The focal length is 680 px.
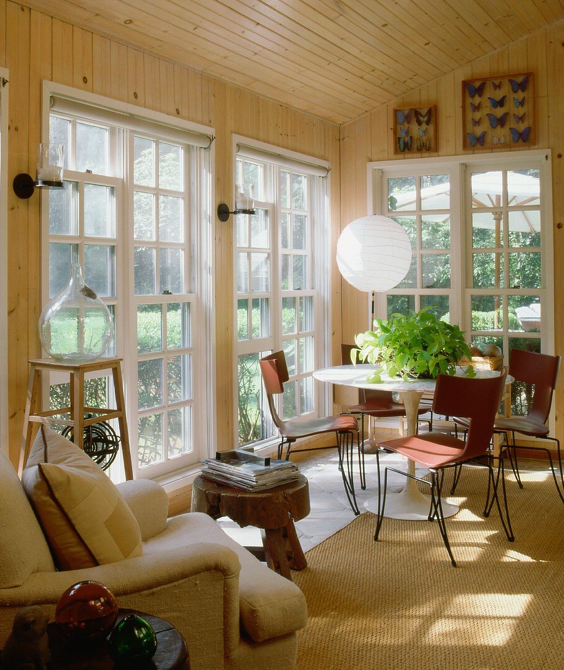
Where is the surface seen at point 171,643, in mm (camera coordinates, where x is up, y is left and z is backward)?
(-652, 233, -1431)

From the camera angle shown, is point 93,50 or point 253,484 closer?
point 253,484

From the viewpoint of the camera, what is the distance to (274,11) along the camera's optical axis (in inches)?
150

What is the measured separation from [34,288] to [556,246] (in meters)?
3.83

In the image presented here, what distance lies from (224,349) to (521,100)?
117 inches

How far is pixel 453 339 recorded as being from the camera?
3.73 metres

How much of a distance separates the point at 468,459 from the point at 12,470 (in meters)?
2.27

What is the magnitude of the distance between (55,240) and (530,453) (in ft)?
12.7

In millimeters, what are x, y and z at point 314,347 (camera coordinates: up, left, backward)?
(-104, -267, -5613)

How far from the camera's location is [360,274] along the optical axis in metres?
4.38

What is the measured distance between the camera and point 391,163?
5575mm

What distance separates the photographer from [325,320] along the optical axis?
567 centimetres

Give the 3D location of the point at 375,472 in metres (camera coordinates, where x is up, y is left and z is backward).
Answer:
(-0.98, -0.67, -4.84)

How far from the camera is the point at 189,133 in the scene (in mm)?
4065

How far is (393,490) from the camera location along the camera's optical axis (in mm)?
4309

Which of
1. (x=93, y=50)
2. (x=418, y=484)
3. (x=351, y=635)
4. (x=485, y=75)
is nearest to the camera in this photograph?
(x=351, y=635)

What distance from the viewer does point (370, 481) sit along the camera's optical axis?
462 centimetres

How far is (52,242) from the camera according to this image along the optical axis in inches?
130

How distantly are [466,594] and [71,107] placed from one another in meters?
2.91

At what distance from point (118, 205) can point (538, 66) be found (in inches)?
135

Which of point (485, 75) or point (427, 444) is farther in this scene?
point (485, 75)

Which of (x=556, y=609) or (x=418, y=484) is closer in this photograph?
(x=556, y=609)

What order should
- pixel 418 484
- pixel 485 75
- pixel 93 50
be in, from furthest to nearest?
pixel 485 75
pixel 418 484
pixel 93 50
